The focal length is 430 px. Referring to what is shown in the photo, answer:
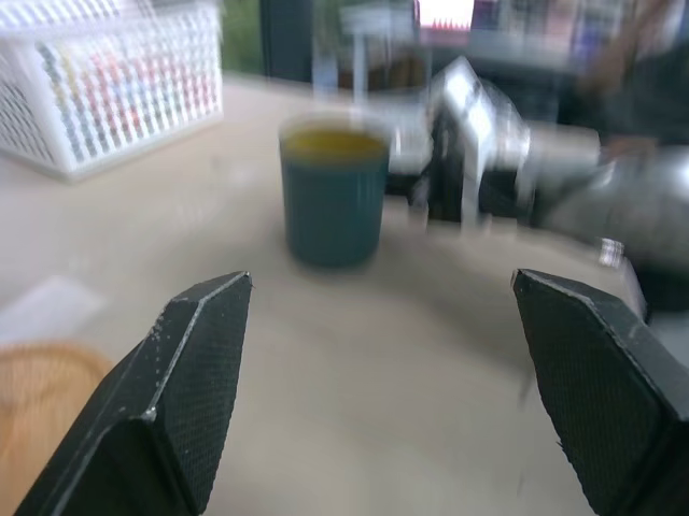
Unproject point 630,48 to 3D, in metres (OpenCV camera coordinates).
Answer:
(0.625, -0.463, 0.918)

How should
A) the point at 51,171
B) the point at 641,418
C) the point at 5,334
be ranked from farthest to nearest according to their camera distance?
1. the point at 51,171
2. the point at 5,334
3. the point at 641,418

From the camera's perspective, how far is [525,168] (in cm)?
27.8

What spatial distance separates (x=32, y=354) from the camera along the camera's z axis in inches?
9.18

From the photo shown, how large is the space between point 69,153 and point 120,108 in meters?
0.070

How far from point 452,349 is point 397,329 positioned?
0.036m

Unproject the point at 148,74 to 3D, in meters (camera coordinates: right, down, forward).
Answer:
(-0.213, -0.201, 0.456)

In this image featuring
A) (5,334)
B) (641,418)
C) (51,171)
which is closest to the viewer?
(641,418)

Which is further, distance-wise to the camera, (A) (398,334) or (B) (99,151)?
(B) (99,151)

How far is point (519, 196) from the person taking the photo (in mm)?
277

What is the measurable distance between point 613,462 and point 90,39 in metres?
0.486

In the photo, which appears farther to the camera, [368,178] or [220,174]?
[220,174]

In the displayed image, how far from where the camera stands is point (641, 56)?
0.893 meters

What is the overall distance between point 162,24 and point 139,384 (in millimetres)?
499

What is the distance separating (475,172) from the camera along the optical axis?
282 millimetres

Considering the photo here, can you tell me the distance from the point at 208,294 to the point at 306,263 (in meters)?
0.241

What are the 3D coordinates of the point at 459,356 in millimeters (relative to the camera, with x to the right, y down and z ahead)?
(69, 58, 255)

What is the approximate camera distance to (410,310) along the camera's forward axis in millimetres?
283

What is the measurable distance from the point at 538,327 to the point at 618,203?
8.05 inches

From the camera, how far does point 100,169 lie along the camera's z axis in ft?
1.433

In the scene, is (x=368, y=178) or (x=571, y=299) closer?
(x=571, y=299)

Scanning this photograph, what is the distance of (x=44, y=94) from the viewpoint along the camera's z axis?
1.243 feet

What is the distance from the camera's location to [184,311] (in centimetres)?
7.2
